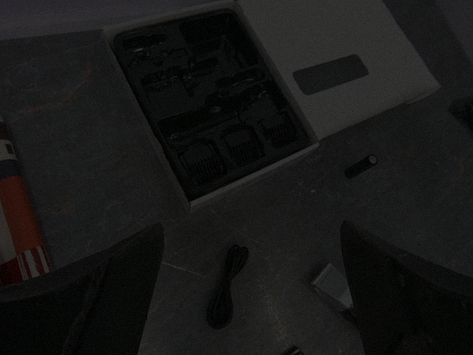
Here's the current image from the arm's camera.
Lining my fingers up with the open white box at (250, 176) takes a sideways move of 0.3 centimetres left.
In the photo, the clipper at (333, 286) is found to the right of the gripper.
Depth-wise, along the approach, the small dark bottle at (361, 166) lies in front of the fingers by 24.7 centimetres.
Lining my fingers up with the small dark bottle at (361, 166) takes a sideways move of 16.6 centimetres right.
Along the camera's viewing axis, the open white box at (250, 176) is 40.8 centimetres out.
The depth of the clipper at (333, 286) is 42.2 centimetres.
